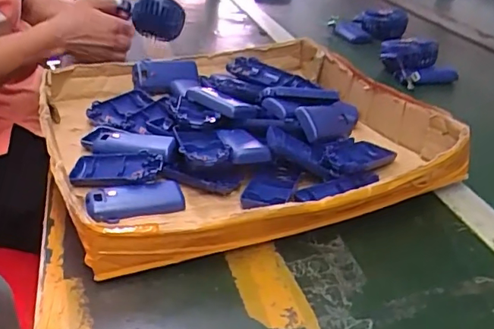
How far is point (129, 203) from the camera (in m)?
0.487
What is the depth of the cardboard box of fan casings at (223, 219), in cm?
59.8
